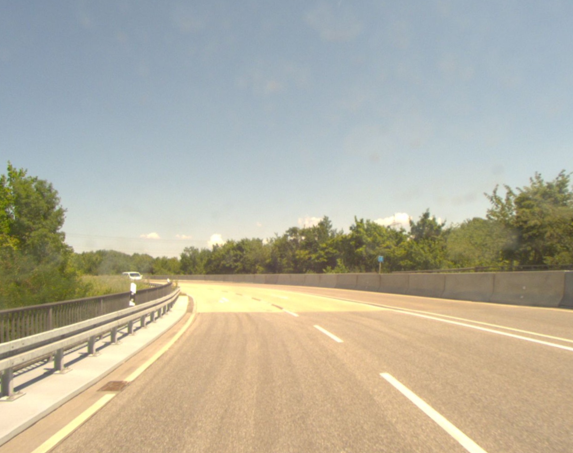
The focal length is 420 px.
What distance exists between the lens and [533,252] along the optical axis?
26416mm

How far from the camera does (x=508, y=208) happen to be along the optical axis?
91.2 ft

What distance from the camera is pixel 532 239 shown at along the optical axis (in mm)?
23878

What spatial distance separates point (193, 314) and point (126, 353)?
8.94 m

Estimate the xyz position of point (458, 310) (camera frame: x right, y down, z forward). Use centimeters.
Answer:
(622, 310, 1499)

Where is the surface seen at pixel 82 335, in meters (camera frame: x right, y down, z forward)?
(-3.42, 1.82, 6.79)

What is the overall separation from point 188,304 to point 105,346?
42.1 feet

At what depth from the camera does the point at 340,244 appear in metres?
52.6

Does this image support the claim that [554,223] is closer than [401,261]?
Yes

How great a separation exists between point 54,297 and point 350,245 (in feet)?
113

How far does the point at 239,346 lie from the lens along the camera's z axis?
933 centimetres

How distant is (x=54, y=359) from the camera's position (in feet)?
18.9

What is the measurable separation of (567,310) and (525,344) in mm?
5919

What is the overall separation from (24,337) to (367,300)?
17.6 meters

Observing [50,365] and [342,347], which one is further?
[342,347]

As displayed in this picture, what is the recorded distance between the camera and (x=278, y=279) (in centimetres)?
4699

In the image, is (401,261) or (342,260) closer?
(401,261)

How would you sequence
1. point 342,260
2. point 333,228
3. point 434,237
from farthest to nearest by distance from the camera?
point 333,228 > point 342,260 > point 434,237

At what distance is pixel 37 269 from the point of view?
2560cm

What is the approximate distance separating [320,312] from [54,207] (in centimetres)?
2125

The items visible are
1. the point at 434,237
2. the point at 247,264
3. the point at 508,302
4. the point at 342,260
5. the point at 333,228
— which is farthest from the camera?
the point at 247,264

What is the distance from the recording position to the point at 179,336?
11.2 m

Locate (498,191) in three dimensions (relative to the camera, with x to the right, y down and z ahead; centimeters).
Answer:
(1256, -197, 2537)
